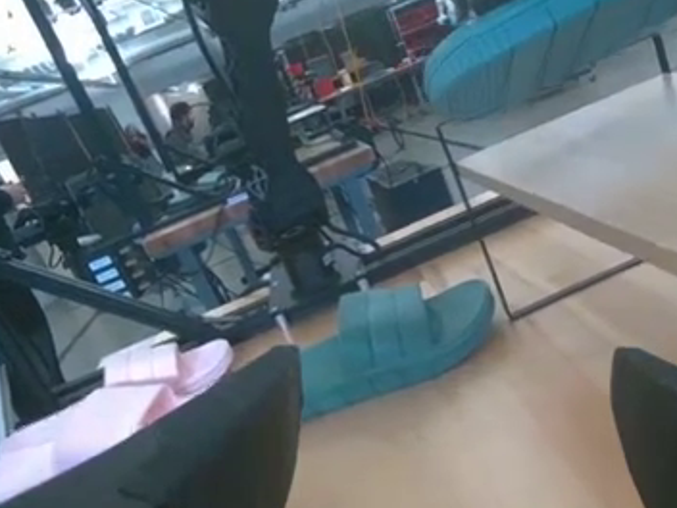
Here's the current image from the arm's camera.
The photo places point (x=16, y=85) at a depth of 3808 mm.
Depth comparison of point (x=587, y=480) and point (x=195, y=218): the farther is point (x=195, y=218).
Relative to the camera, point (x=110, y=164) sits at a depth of 2602 mm.
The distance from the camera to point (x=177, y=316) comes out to 799 mm.
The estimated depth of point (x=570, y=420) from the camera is 387 mm.
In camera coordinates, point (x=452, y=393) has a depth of 477 mm.
